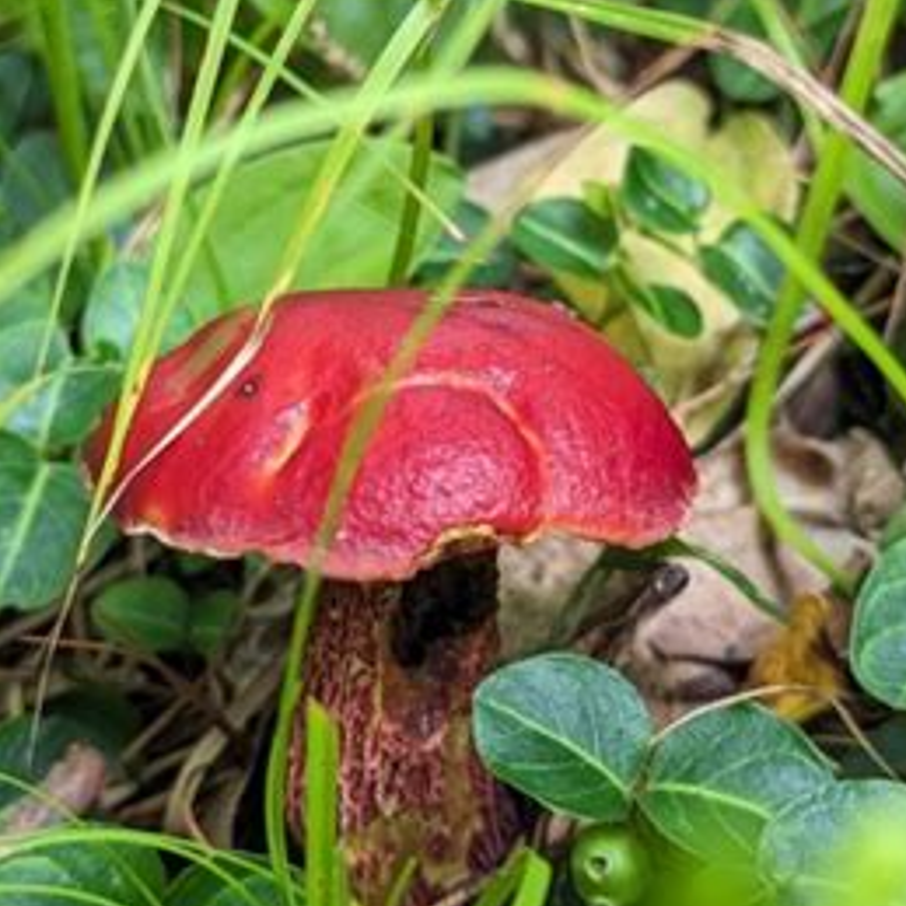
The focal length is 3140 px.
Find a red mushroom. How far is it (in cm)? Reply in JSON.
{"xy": [397, 522], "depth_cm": 27.0}
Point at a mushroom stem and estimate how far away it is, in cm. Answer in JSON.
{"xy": [407, 729], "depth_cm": 30.7}
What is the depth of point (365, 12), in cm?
36.5
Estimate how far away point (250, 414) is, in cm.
27.8
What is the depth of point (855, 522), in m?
0.342
